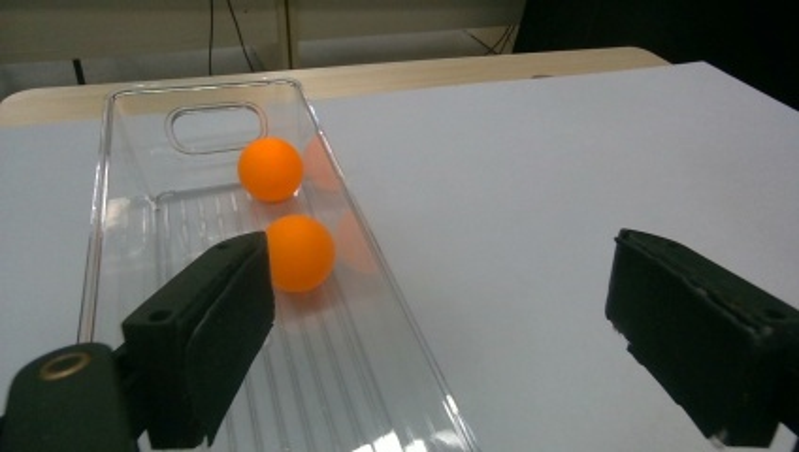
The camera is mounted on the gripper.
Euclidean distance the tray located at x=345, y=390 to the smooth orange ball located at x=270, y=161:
0.139m.
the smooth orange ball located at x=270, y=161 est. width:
0.038m.
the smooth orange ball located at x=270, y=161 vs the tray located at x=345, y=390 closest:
The tray.
